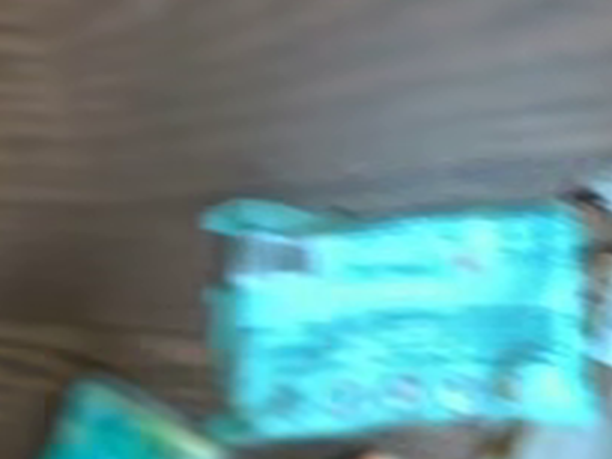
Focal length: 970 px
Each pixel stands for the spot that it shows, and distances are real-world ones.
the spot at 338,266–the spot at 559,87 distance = 4 inches.
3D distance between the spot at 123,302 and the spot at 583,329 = 6 inches.
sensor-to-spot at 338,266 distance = 12 inches.
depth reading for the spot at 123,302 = 13 inches.
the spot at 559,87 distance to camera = 13 inches.
